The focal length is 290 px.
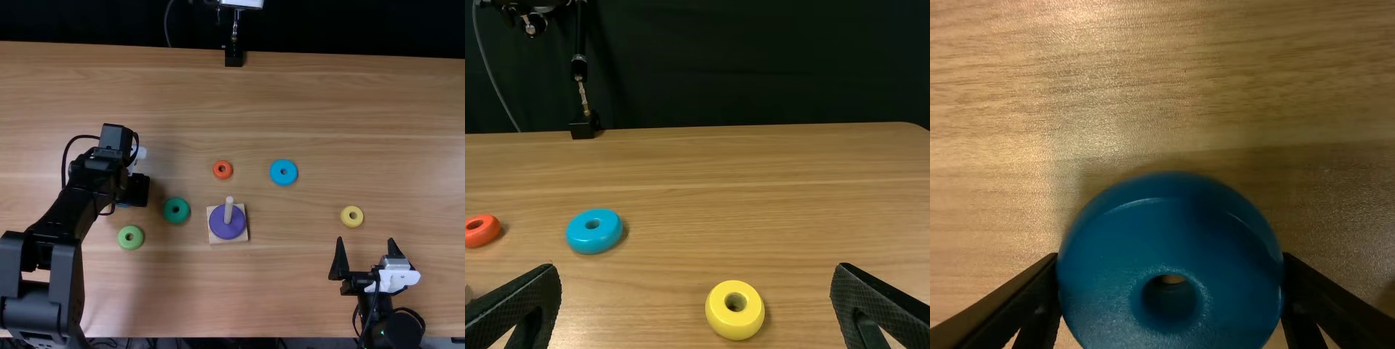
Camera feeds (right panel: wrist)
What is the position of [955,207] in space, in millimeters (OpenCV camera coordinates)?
(-69, 11, 93)

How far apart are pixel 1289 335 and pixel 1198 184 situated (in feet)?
0.149

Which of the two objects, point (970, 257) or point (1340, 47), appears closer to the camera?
point (1340, 47)

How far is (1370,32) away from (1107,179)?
0.082 m

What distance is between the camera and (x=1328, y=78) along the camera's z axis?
7.7 cm

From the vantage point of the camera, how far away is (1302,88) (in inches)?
3.06

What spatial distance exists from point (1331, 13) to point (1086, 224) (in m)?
0.084

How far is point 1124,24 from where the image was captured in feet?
0.246

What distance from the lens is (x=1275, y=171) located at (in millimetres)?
85

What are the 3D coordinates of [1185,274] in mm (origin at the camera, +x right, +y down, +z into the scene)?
(5, 26, 72)

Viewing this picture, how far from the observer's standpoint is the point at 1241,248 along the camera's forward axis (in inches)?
2.81

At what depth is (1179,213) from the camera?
70 millimetres

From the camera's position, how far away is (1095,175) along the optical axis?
0.287 feet

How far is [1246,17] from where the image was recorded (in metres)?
0.073

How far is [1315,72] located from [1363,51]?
0.013 metres

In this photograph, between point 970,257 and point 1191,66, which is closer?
point 1191,66

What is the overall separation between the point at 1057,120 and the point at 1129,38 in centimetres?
3.1

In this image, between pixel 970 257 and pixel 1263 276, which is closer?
pixel 1263 276

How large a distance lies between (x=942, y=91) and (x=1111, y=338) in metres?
0.085

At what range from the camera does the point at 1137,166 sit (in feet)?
0.282

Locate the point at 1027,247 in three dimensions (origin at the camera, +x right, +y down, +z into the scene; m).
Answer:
(-0.047, 0.026, 0.096)
